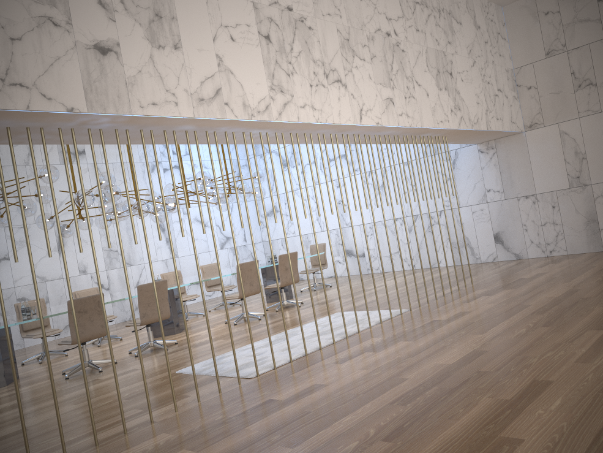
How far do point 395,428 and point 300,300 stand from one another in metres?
6.84

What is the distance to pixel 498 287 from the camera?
8.07 meters

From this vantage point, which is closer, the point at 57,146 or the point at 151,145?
the point at 57,146

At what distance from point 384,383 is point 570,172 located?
25.2 ft

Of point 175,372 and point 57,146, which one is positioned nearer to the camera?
point 175,372

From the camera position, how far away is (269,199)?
620 inches

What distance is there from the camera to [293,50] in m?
5.97

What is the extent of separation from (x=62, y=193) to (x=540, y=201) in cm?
1006

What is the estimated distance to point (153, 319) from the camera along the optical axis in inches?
307

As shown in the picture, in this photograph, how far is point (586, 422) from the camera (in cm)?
303

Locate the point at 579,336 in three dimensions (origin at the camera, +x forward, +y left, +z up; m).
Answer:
(4.74, -2.42, -0.96)

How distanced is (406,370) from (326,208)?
9860mm

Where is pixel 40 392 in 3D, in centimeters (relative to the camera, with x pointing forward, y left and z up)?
(643, 310, -197)

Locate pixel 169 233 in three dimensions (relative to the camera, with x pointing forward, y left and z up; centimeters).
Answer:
(481, 117, -6)

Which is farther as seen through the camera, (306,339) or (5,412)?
(306,339)

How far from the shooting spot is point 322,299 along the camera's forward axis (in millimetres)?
10322

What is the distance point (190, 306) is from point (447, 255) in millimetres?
6361

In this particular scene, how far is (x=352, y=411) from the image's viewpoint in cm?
387

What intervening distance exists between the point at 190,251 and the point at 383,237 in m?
5.04

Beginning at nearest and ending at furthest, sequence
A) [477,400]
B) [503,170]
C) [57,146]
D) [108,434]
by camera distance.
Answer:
[477,400]
[108,434]
[503,170]
[57,146]

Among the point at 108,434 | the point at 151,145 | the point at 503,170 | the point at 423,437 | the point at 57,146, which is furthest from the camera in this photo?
the point at 151,145

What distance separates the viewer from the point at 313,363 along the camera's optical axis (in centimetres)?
548

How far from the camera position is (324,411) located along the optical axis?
13.0 ft
